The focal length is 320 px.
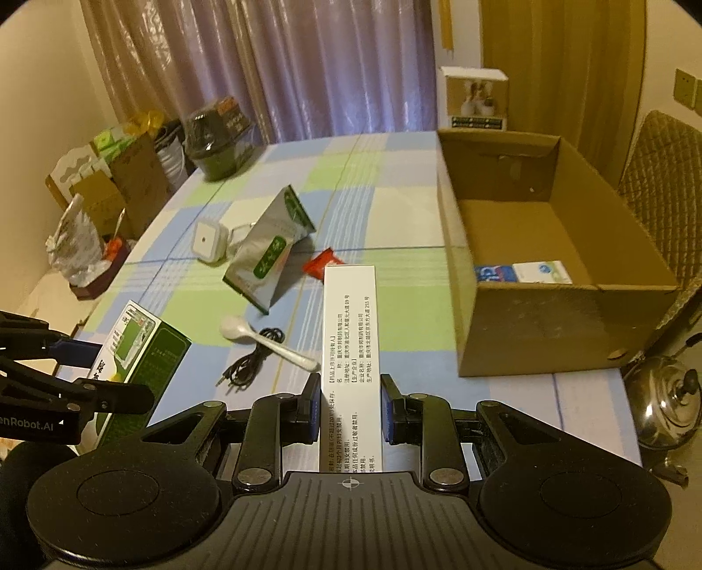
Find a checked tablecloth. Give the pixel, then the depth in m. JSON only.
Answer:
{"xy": [395, 210], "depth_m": 0.524}

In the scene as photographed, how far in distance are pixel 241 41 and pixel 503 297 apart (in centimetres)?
164.3

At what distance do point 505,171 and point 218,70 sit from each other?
1.52 metres

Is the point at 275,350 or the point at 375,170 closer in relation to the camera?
the point at 275,350

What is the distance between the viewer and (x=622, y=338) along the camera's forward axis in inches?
9.43

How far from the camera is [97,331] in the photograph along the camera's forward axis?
438mm

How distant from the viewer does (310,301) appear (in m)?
0.42

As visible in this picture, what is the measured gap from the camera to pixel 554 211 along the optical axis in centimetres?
46.7

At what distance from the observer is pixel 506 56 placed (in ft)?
1.79

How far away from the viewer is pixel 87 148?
1.13 metres

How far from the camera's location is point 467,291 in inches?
10.42

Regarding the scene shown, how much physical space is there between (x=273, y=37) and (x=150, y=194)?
0.95 metres

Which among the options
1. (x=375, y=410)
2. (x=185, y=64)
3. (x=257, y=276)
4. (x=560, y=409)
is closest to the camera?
(x=375, y=410)

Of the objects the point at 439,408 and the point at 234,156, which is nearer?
the point at 439,408

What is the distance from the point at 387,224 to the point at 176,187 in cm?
149.4

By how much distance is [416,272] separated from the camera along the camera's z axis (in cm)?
42.5

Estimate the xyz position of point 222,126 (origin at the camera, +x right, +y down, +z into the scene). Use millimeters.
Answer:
(-284, -398, 622)

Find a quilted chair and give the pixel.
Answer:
(667,197)

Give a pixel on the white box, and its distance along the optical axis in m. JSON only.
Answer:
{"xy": [351, 350], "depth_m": 0.136}

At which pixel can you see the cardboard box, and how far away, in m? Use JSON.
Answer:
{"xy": [526, 333], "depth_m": 0.249}

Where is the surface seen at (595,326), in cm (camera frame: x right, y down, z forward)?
(21.8, 2.0, 23.2)
